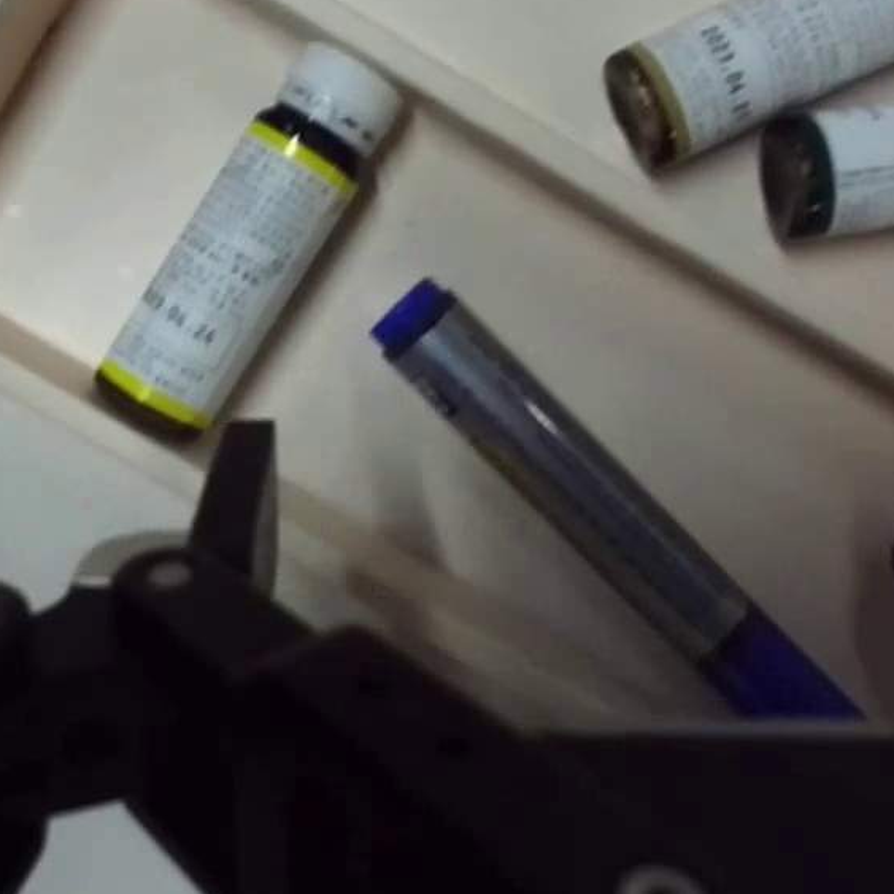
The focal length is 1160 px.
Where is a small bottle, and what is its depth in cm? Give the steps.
Position in the image: (243, 243)
Opposite edges: (142, 418), (361, 61)
Span in the image = sqrt((361 - 142)^2 + (418 - 61)^2) = 419 px
Actual span ≈ 7.7 cm
Depth = focal length * actual span / span in the image = 1160 * 7.7 / 419 = 21.3 cm
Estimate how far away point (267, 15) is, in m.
0.229
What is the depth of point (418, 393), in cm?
23.5
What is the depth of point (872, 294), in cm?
23.4
